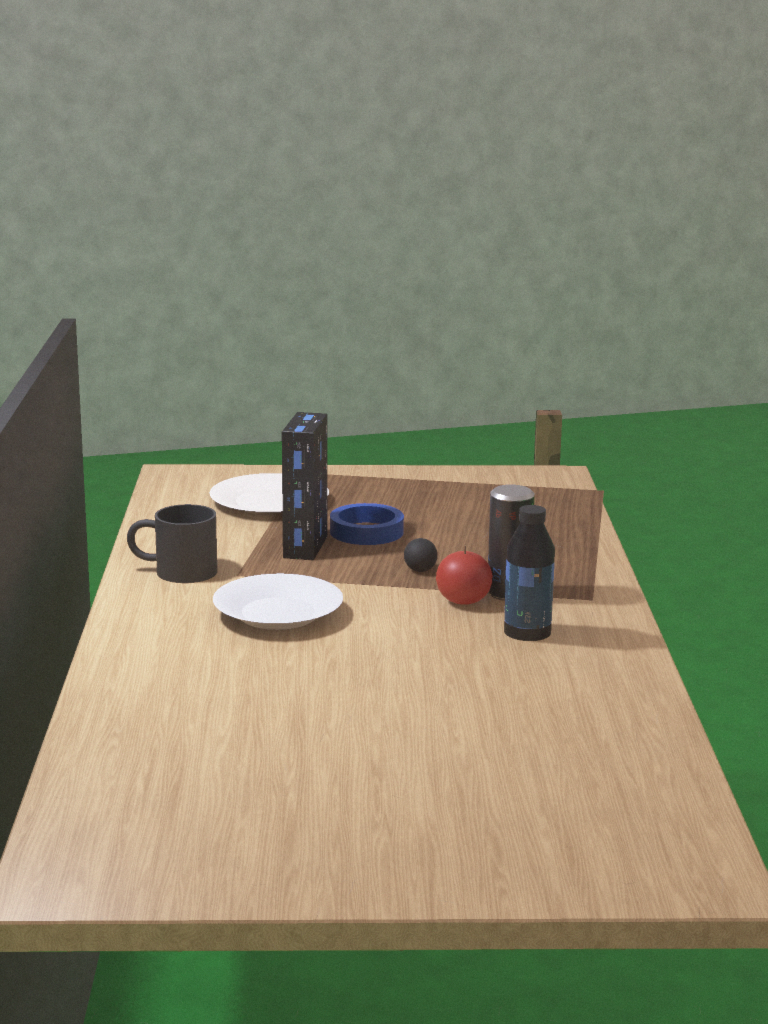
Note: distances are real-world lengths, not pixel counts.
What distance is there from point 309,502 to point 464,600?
258 millimetres

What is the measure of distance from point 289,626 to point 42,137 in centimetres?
330.3

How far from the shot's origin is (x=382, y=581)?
210.0 centimetres

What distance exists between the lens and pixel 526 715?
1.752m

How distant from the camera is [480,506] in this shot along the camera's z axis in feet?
7.781

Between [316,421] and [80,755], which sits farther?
[316,421]

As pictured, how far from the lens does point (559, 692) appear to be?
5.921ft

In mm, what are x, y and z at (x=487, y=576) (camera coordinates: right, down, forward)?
(123, 77, 2011)

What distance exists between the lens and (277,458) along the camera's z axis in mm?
5240

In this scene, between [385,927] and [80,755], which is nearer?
[385,927]

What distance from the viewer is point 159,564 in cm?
209.8

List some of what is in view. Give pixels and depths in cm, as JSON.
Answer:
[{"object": "ball", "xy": [420, 555], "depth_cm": 210.7}, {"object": "plate", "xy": [277, 600], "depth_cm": 202.8}]

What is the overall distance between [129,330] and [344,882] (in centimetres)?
387.7

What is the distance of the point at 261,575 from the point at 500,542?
294mm

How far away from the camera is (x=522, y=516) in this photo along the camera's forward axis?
6.237 feet

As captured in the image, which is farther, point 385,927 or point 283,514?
point 283,514

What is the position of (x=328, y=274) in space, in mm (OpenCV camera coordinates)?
(-174, -743, 5280)

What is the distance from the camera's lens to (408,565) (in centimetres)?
212.2
